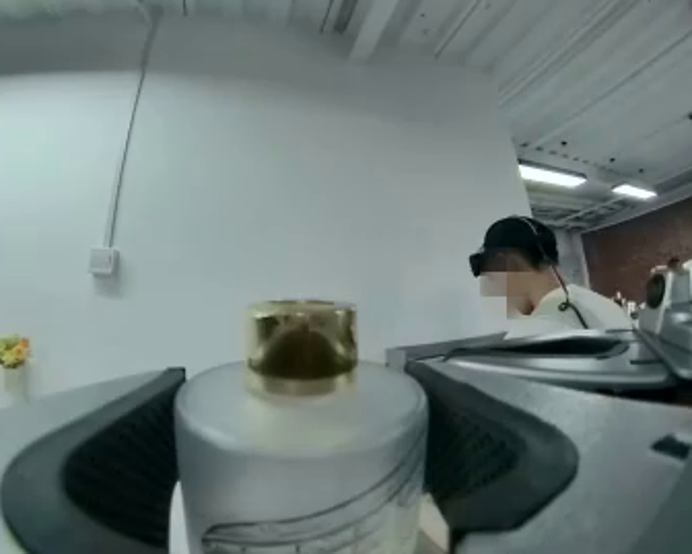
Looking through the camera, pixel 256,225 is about 108.1 centimeters away.
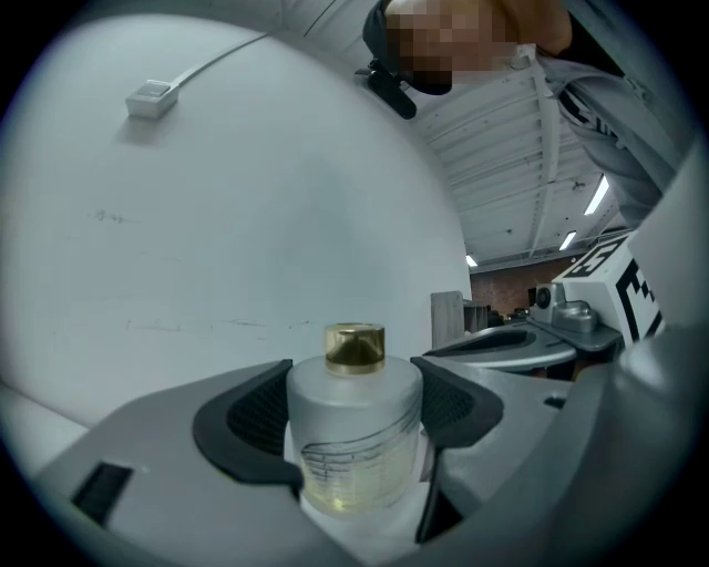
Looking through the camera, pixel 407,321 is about 51.6 centimeters away.
